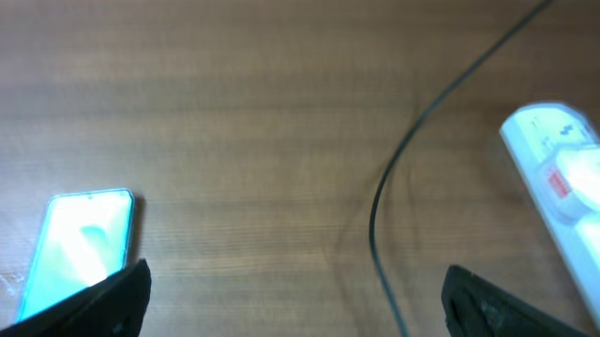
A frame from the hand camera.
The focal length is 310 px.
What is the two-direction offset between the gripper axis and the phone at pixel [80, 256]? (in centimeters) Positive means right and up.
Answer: (-16.0, -8.1)
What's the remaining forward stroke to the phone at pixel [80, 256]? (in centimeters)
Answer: 10.1
